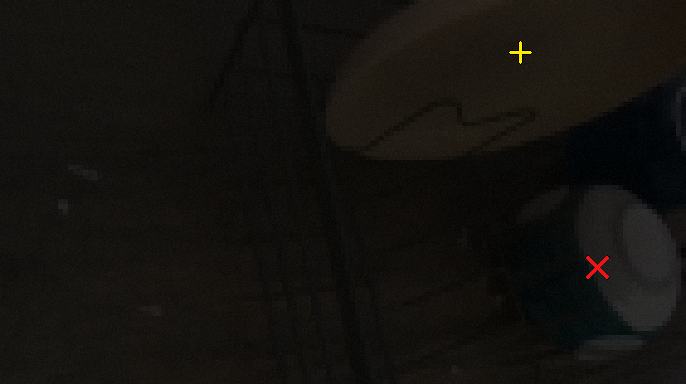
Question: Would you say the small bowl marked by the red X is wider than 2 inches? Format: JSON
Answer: {"estimate": true}

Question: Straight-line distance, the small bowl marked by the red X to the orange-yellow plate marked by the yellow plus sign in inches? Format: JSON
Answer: {"estimate_in": 5.2}

